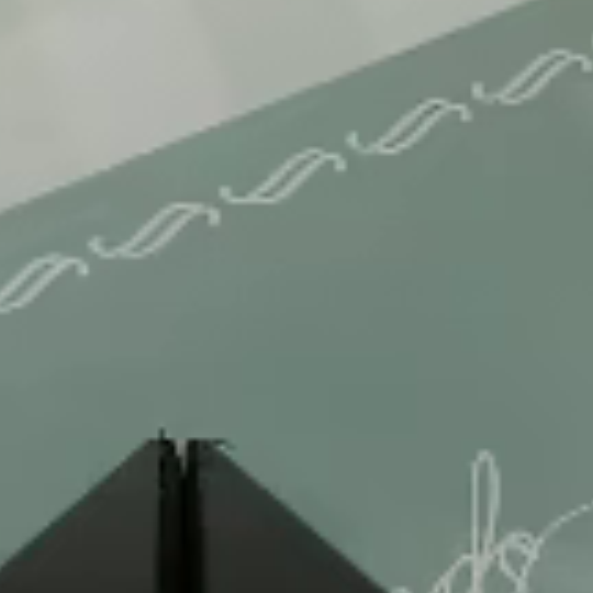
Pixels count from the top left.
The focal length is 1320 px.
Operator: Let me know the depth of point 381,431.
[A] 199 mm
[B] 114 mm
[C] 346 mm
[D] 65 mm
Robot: C
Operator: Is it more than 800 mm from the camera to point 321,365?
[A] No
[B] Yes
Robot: A
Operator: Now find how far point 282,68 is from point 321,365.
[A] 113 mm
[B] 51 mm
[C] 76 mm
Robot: C
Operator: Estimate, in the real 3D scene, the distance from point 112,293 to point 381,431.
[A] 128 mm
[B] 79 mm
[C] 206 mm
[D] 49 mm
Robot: B
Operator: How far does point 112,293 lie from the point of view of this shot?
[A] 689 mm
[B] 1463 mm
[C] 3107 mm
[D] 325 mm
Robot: D
